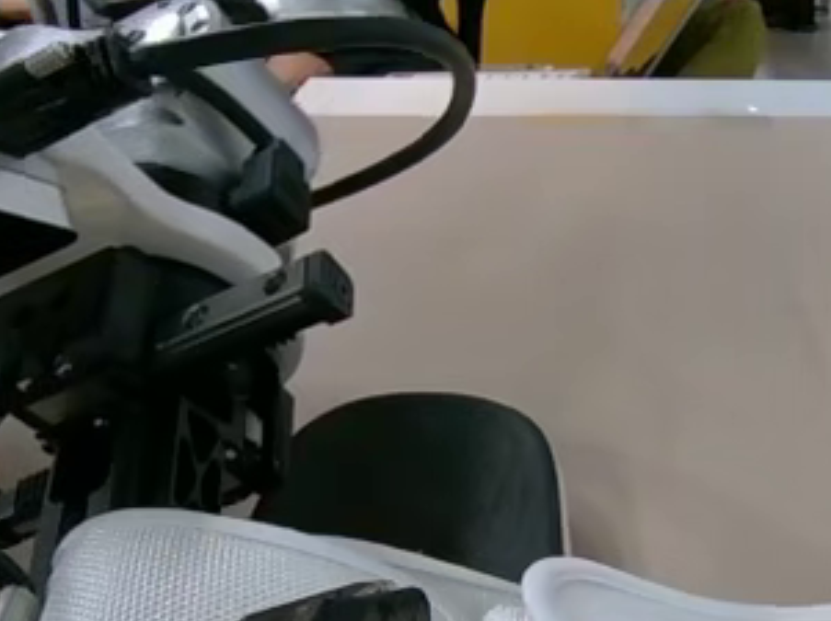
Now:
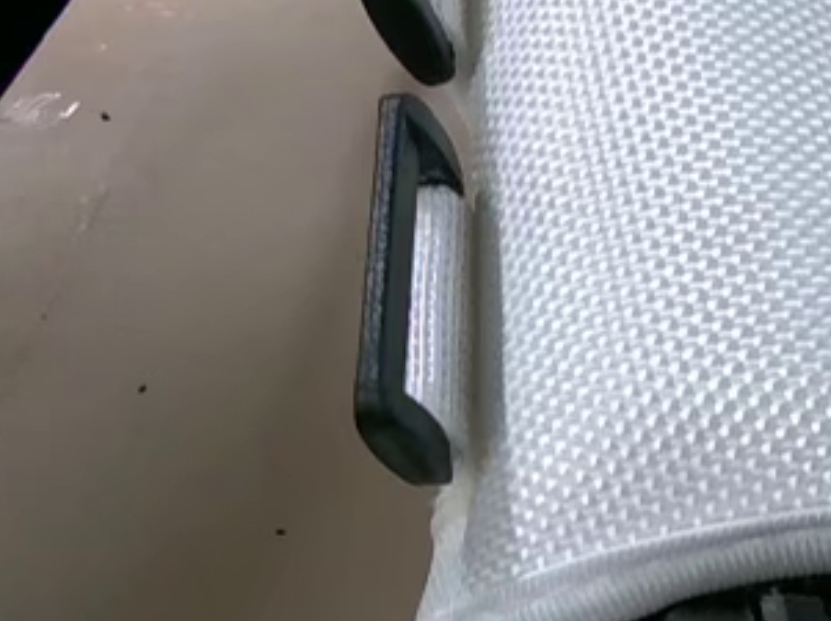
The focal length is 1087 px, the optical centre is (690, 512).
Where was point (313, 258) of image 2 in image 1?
out of view
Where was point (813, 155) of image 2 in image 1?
out of view
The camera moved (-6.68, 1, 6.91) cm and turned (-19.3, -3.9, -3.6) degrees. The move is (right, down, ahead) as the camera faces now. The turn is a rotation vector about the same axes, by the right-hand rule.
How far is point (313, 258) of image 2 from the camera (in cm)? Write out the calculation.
In image 1: out of view, so can't triangulate
Depth by eye ≈ 18.0 cm
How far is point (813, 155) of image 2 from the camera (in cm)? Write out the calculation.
In image 1: out of view, so can't triangulate
Depth by eye ≈ 10.3 cm
